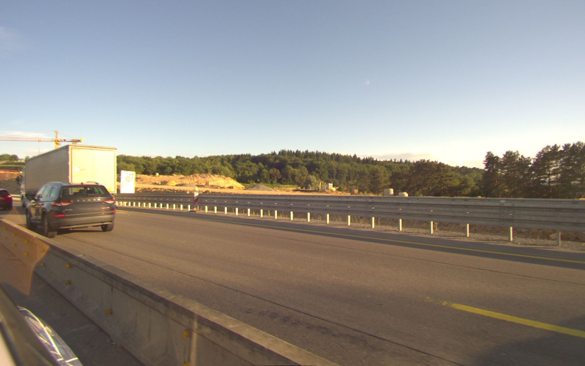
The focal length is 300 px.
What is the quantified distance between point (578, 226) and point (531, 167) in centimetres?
8065

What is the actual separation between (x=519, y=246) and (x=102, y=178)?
19.4 meters

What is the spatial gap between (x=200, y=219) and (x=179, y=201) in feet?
22.4

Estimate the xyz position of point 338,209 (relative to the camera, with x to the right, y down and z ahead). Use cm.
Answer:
(195, 101, 1165)

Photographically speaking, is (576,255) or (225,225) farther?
(225,225)

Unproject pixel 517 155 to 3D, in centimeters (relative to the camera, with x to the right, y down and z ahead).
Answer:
(5616, -621, 7433)

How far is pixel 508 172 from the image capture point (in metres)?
74.7

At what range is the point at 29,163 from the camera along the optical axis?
25373mm

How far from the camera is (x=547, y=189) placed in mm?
67164

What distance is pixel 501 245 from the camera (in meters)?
7.39

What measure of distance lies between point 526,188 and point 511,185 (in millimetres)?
3130

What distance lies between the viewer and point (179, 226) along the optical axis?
1163 centimetres

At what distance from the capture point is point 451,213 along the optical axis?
892 centimetres

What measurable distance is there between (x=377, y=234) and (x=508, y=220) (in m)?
3.36

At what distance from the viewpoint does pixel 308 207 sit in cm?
1268

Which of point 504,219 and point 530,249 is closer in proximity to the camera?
point 530,249

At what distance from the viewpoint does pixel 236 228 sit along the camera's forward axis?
35.0 feet

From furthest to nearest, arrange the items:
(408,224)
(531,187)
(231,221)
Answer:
(531,187) → (408,224) → (231,221)

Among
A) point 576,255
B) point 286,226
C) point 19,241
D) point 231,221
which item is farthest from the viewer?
point 231,221

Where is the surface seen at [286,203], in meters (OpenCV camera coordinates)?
(-0.06, 0.95, 13.53)

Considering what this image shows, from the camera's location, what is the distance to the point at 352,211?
11.3 m

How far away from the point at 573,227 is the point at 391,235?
4.11 m

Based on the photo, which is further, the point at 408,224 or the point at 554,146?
the point at 554,146
